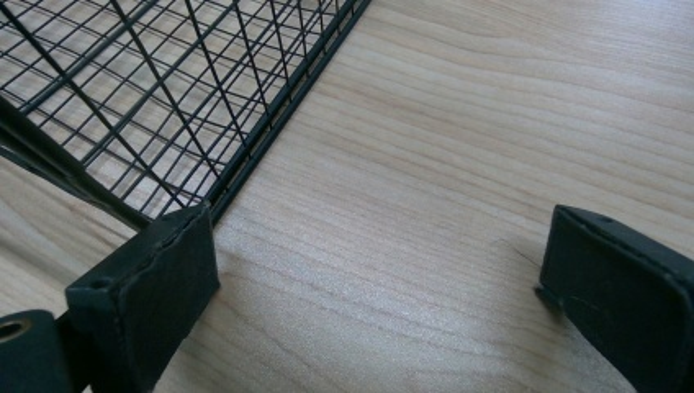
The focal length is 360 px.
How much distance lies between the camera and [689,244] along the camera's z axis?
0.126 metres

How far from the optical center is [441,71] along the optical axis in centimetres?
17.1

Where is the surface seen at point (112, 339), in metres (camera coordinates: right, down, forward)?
(-0.038, 0.024, 0.058)

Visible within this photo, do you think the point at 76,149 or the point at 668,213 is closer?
the point at 668,213

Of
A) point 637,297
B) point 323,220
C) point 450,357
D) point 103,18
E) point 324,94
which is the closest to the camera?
point 637,297

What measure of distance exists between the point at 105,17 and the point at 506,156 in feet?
0.786

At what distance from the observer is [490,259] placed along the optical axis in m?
0.129

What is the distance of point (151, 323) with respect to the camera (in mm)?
65

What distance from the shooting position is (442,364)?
11.4cm

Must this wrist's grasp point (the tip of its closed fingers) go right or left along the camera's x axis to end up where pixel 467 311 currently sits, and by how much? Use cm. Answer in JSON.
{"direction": "right", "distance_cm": 3.2}

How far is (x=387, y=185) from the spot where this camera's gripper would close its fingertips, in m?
0.034

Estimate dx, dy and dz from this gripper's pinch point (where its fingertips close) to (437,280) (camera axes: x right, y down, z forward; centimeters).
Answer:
(2.4, 2.4, 1.4)

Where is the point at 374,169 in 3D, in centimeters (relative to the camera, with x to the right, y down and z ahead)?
(1.1, -1.1, 14.8)

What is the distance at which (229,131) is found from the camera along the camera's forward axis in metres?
0.161

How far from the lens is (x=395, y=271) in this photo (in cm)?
12.9

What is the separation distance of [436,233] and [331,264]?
0.041 metres

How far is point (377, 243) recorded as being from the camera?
0.134 metres

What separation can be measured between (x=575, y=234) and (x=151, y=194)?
0.152 m

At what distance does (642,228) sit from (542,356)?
63 millimetres

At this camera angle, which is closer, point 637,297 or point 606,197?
point 637,297

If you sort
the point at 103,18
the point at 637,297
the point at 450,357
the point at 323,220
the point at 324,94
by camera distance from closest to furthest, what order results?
the point at 637,297, the point at 450,357, the point at 323,220, the point at 324,94, the point at 103,18

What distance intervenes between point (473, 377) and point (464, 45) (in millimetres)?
150

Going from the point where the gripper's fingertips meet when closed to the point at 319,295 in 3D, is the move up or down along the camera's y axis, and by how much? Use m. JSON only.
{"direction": "down", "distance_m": 0.029}

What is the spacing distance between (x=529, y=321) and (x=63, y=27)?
28.4 cm

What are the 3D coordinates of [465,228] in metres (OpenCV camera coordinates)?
(0.045, 0.012, 0.135)

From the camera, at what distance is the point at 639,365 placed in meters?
0.068

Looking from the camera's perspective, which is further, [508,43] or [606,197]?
[508,43]
